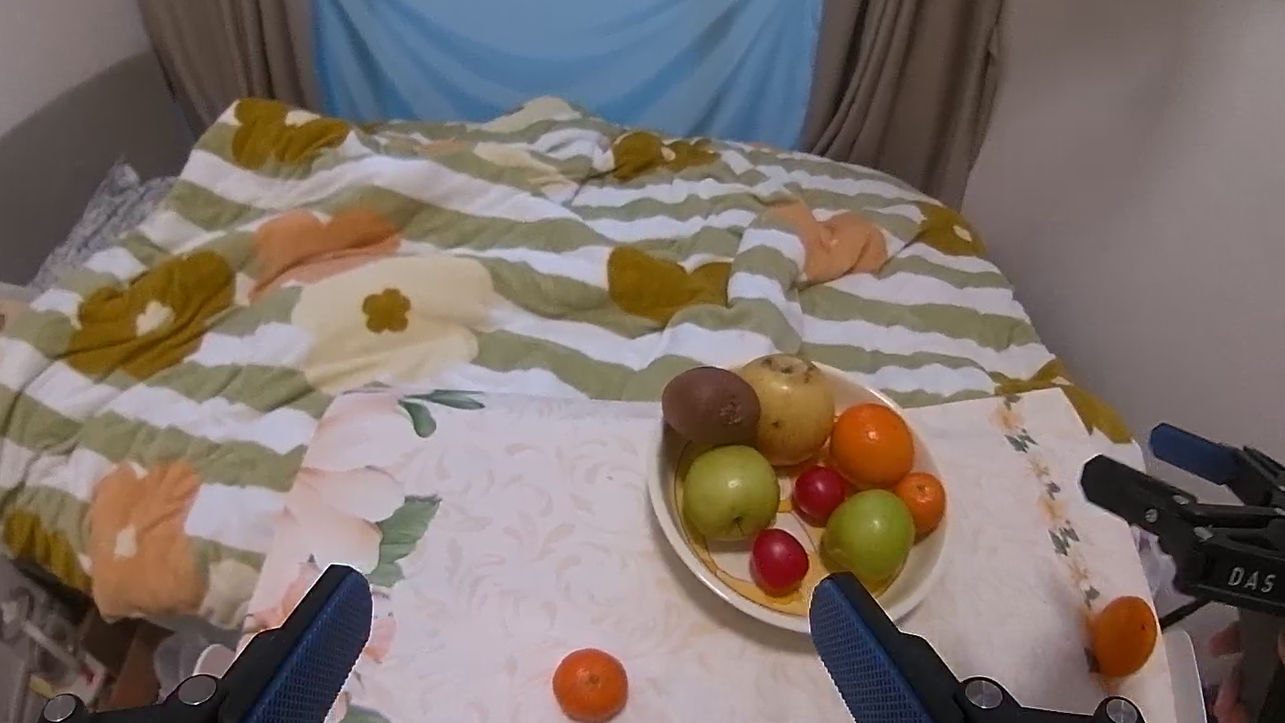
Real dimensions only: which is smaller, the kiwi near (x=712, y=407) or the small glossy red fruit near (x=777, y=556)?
The small glossy red fruit

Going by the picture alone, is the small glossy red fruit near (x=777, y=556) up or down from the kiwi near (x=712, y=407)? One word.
Down

